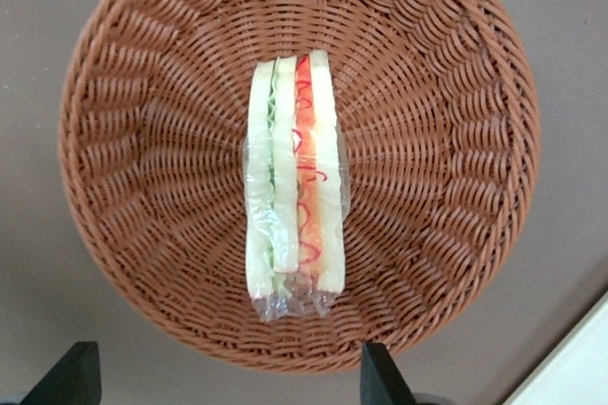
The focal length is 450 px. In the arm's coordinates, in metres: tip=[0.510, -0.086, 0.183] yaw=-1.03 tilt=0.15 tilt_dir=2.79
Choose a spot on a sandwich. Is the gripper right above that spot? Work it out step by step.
Sandwich: pixel (293, 192)
Going straight down, the gripper lands at: (253, 288)
Error right in the image ≈ 0.017 m
Error up in the image ≈ 0.041 m
Image right, in the arm's axes = (cos(yaw), sin(yaw)) = (cos(-1.03), sin(-1.03)) = (0.515, -0.857)
Image up, in the arm's axes = (-sin(yaw), cos(yaw)) = (0.857, 0.515)
Move = error right * image right + error up * image up = 0.017 * (0.515, -0.857) + 0.041 * (0.857, 0.515) = (0.044, 0.007) m
New position = tip + move = (0.510, -0.086) + (0.044, 0.007) = (0.554, -0.079) m
Distance to move = sqrt(0.044^2 + 0.007^2) = 0.045 m
Lined up (within 0.02 m)? 0.045 >= 0.02, so no
